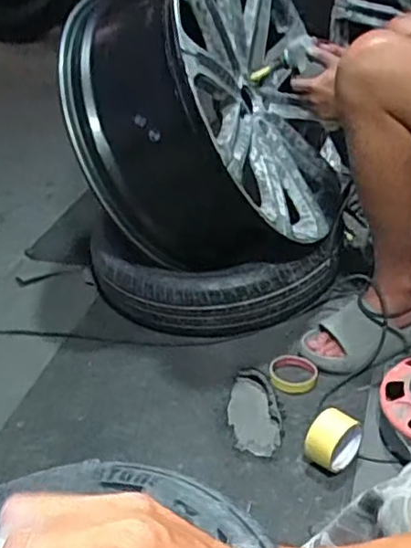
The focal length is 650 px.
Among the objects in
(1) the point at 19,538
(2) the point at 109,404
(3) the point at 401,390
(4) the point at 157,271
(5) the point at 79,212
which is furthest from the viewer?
(5) the point at 79,212

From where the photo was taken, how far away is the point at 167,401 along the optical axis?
114.0 centimetres

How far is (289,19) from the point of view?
4.544 ft

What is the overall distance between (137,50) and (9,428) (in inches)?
26.40

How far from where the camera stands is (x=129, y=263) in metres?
1.284

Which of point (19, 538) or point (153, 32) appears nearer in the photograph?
point (19, 538)

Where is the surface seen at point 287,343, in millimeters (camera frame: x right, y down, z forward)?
(161, 138, 1256)

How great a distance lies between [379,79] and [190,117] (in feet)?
0.982

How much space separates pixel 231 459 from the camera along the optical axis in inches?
39.87

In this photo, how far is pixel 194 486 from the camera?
775mm

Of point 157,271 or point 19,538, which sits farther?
point 157,271

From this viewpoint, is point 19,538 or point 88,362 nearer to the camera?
point 19,538

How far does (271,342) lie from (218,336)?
10.4cm

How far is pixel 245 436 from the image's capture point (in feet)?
3.469

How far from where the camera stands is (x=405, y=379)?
3.248 ft

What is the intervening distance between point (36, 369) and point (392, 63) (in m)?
0.822

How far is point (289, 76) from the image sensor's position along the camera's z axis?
1291 millimetres

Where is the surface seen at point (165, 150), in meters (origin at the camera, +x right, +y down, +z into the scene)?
(-0.066, -0.206, 1.109)

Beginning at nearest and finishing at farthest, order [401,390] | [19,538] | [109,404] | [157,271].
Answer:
[19,538]
[401,390]
[109,404]
[157,271]

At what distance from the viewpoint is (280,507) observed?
922mm

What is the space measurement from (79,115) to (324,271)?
0.542 meters

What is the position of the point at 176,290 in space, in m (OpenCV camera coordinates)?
(-0.054, 0.033, 1.228)

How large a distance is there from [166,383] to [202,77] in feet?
1.743
